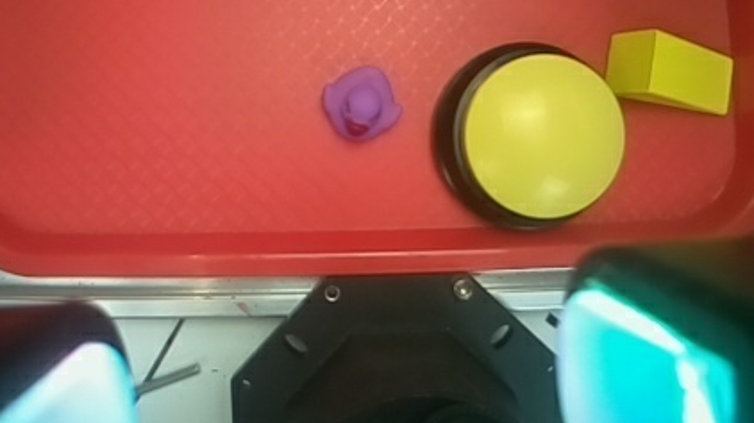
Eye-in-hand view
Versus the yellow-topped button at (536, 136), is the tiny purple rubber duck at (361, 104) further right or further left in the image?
left
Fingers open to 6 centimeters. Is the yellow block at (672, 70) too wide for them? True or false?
false
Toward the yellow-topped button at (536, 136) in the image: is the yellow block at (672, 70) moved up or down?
down
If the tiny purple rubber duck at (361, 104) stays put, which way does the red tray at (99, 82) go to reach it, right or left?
right
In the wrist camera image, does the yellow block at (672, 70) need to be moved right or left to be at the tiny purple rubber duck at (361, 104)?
left
